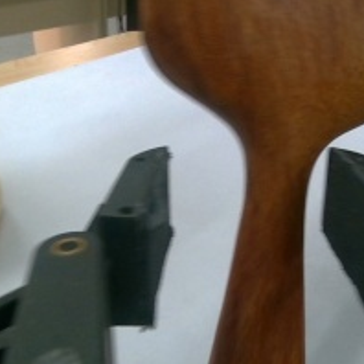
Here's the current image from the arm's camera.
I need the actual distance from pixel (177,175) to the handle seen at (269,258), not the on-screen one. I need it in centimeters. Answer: ~21.2 centimeters
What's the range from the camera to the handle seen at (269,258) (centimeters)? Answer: ~9.0 centimeters
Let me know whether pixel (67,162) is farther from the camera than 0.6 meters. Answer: No
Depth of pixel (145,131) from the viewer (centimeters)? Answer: ~34.7 centimeters
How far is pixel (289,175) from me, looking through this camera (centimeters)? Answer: ~9.1 centimeters
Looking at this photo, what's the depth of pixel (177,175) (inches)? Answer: ~11.8 inches
